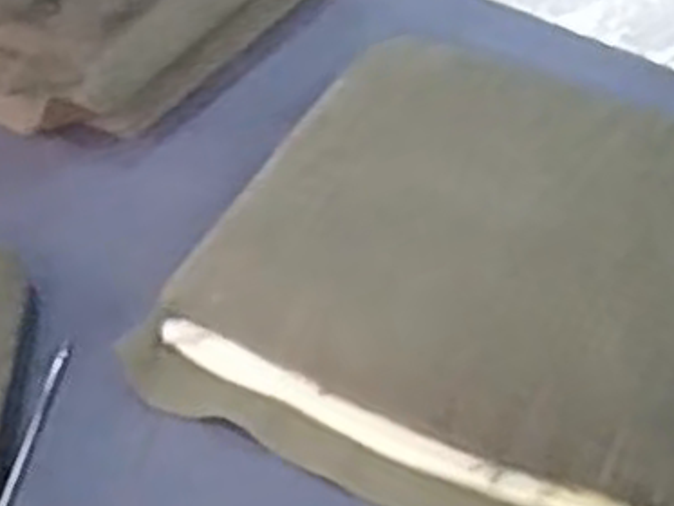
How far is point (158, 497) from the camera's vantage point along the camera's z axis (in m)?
0.956

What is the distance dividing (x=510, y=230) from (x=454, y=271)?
0.060m

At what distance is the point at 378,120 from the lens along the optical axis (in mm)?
1105

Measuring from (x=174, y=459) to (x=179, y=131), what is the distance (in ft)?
1.314

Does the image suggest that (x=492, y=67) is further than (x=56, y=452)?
Yes

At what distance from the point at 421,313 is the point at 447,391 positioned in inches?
2.56

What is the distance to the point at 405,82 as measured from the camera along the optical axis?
1131 millimetres

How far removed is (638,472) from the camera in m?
0.903

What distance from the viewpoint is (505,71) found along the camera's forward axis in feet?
3.730

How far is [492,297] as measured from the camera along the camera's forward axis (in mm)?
991

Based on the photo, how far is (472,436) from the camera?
37.66 inches

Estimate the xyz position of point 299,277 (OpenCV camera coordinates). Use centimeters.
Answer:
(-3.0, 1.9, 103.8)

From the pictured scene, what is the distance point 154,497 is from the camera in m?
0.956

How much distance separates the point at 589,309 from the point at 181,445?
1.069 ft

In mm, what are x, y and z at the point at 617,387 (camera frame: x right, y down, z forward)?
(205, 98, 937)

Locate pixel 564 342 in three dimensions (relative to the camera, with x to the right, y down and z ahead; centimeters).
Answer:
(17.1, 6.7, 96.5)

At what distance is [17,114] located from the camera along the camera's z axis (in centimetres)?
127.2

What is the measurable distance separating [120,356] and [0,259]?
0.123 m

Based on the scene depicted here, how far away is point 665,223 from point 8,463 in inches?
21.38
